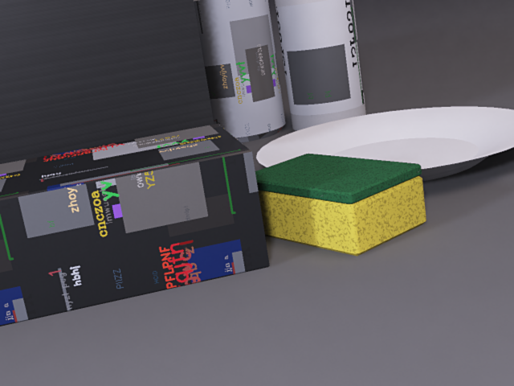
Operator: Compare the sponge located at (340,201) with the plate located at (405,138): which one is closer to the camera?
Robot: The sponge.
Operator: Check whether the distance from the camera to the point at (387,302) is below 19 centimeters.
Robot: No.
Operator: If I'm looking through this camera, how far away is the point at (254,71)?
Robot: 69.8 centimeters.
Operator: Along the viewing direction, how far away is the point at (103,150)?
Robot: 44.0 centimeters.
